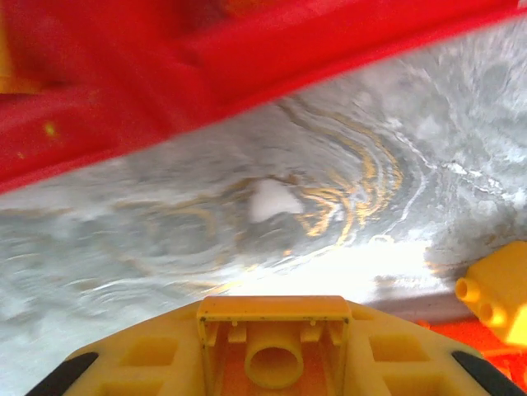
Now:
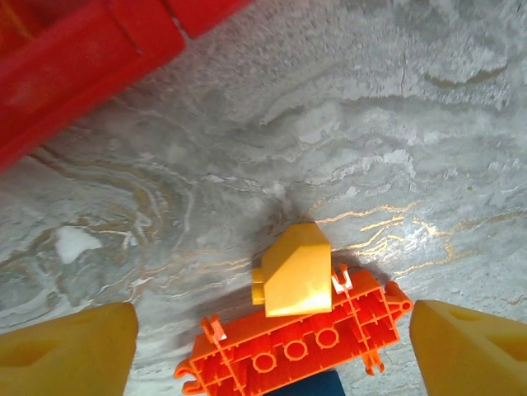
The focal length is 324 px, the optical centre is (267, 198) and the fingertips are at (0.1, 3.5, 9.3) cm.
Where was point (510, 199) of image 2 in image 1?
out of view
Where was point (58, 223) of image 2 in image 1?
[263, 175]
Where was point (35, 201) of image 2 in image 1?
[246, 142]
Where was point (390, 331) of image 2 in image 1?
out of view
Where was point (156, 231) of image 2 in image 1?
[369, 211]
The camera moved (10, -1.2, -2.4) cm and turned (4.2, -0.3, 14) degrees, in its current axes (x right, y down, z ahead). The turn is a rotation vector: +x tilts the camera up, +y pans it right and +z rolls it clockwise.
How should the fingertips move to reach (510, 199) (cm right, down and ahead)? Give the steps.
Same point in image 1: out of view, so can't triangulate
Depth ≈ 16.6 cm
Right of the camera ≈ 12.6 cm
Down from the camera ≈ 0.0 cm
From the fingertips = (right, down, depth) - fingertips = (12.6, 0.0, 16.6) - (0.1, 3.5, 9.3) = (12.5, -3.5, 7.3) cm
If I closed now, would that point be between the fingertips? no
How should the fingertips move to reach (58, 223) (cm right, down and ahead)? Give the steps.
Same point in image 1: (263, 175)
Lens distortion: small
With the camera's turn undone = (263, 175) rotated by (-4.2, 0.3, -14) degrees = (262, 200)
Parallax in x = 262 - 58 = 204 px
Pixels from centre = 262 - 267 = -5 px
Depth = (focal length × move right - pixels from centre × move ahead) / parallax = (324 × 10 - (-5) × (-2.4)) / 204 = (3240 - 12) / 204 = 3228 / 204 = 15.8 cm
Right of the camera = (x - centre x) × depth / focal length = (58 - 267) × 15.8 / 324 = -10.2 cm
Down from the camera = (y - centre y) × depth / focal length = (223 - 198) × 15.8 / 324 = 1.2 cm
From the fingertips = (right, down, depth) - fingertips = (-10.2, 1.2, 15.8) - (0.1, 3.5, 9.3) = (-10.3, -2.3, 6.5) cm
If I closed now, would that point be between the fingertips? no
